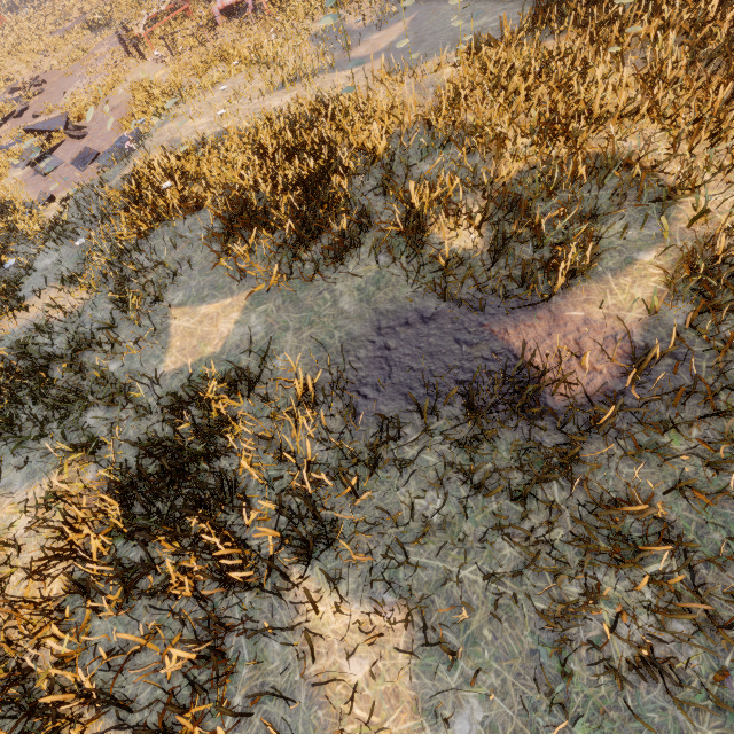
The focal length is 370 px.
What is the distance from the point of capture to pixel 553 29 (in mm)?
6922

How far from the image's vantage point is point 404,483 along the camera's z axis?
3496 millimetres

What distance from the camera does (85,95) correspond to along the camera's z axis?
16766 mm

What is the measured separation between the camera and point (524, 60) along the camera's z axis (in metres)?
5.99

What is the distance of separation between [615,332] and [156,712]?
17.9 ft

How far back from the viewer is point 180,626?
3.36 metres

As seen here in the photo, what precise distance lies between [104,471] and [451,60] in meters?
9.37

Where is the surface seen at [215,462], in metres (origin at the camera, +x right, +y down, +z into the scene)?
(-1.71, 1.08, 4.14)

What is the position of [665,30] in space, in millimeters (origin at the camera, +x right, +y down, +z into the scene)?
(4818, -5428, 5918)

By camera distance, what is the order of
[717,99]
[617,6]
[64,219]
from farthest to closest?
[64,219] → [617,6] → [717,99]

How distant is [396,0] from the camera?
37.1ft

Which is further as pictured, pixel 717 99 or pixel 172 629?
pixel 717 99

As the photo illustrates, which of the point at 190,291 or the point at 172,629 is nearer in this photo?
the point at 172,629

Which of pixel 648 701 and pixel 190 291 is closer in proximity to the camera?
pixel 648 701

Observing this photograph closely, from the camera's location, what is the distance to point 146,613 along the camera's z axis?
3498 millimetres

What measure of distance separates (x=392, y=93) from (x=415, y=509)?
26.0 ft

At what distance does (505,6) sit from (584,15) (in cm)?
255

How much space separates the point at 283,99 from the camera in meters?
8.96

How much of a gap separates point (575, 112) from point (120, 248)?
25.7 feet

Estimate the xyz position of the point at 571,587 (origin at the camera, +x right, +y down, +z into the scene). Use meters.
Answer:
(1.54, 1.66, 2.76)

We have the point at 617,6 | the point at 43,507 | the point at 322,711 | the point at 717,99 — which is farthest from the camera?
the point at 617,6

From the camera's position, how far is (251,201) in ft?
21.0

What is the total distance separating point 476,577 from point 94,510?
422 cm
